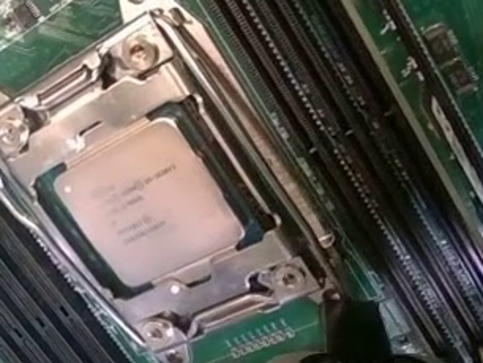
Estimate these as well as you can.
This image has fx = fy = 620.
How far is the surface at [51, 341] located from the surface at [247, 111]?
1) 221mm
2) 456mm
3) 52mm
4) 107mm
4
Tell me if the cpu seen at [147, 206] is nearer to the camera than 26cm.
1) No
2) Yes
2
